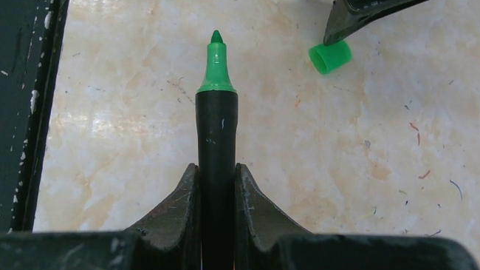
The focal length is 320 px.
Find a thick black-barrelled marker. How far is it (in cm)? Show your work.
Pixel: (215, 97)
Edge pixels: (199, 160), (235, 160)
Span in pixels = 235 - 199 = 36 px
True span ≈ 1.3 cm
Depth = focal length × true span / span in pixels = 320 × 1.3 / 36 = 11.6 cm
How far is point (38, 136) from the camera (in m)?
0.231
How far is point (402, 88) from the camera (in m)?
0.304
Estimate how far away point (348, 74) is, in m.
0.294
